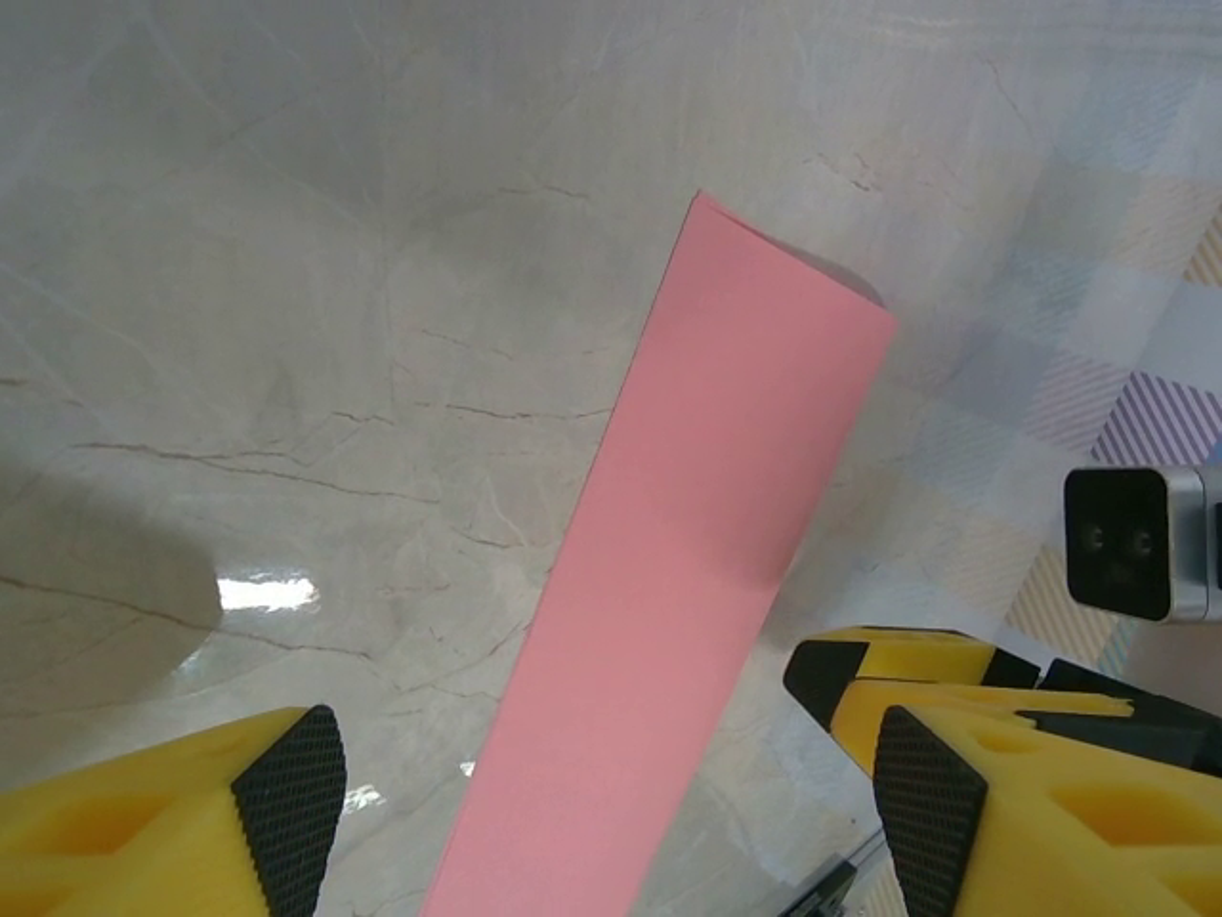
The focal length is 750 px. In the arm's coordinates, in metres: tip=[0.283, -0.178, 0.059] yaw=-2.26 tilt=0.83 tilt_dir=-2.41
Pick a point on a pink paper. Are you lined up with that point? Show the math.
Pink paper: at (757, 362)
Spot straight below the gripper: (405, 589)
Error right in the picture ≈ 0.092 m
Error up in the picture ≈ 0.008 m
Picture right, in the arm's axes = (cos(yaw), sin(yaw)) = (cos(-2.26), sin(-2.26)) = (-0.636, -0.772)
Picture up, in the arm's axes = (-sin(yaw), cos(yaw)) = (0.772, -0.636)
Move = error right × picture right + error up × picture up = 0.092 × (-0.636, -0.772) + 0.008 × (0.772, -0.636) = (-0.052, -0.076) m
Target = tip + move = (0.283, -0.178) + (-0.052, -0.076) = (0.231, -0.254) m
Distance to move = √((-0.052)² + (-0.076)²) = 0.092 m
Lined up (within 0.02 m)? 0.092 ≥ 0.02, so no
